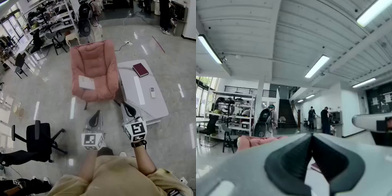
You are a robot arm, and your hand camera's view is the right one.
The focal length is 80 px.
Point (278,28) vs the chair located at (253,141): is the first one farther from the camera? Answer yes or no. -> yes
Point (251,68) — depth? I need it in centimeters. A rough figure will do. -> Approximately 308 cm.
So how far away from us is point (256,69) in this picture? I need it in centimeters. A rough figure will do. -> The camera is 315 cm from point (256,69).
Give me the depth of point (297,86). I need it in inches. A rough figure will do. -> 162 in.
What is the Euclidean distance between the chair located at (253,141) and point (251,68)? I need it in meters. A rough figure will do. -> They're about 2.95 m apart.
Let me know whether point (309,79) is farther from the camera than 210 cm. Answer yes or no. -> yes
